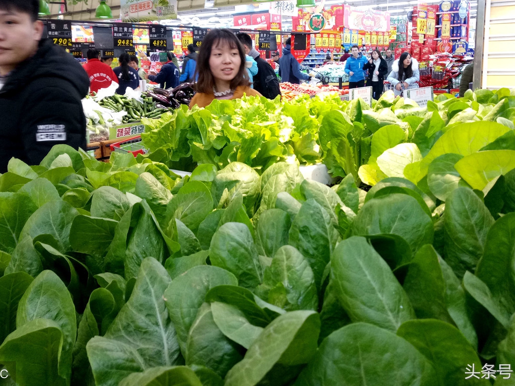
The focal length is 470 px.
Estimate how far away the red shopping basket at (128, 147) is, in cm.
357.2
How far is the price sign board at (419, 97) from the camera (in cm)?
280.7
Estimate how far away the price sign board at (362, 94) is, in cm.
262.3
